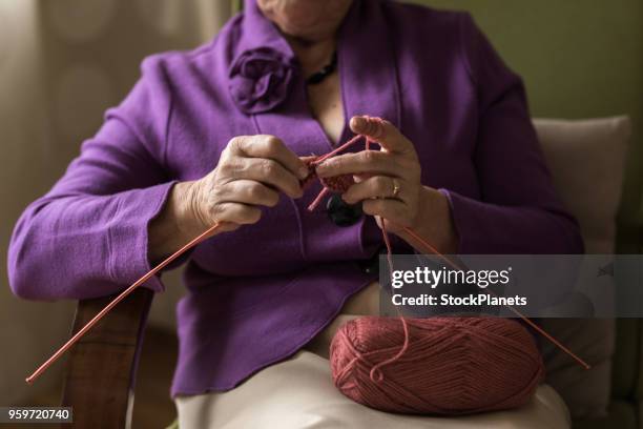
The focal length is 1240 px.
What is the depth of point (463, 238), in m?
1.091
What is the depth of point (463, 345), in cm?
97.7
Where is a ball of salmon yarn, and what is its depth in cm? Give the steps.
Position in the image: (436, 365)
Edges: (331, 361), (543, 367)
Size in the image = sqrt((543 - 331)^2 + (367 - 361)^2) = 212 px
Physical size ≈ 16.7 cm
Depth = focal length * physical size / size in the image = 1240 * 16.7 / 212 = 97.7 cm
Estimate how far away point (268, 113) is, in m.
1.160
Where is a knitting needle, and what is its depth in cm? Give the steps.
Position in the image: (118, 300)
Edges: (25, 380), (216, 222)
Size in the image = sqrt((216 - 25)^2 + (380 - 222)^2) = 248 px
Physical size ≈ 19.7 cm
Depth = focal length * physical size / size in the image = 1240 * 19.7 / 248 = 98.5 cm
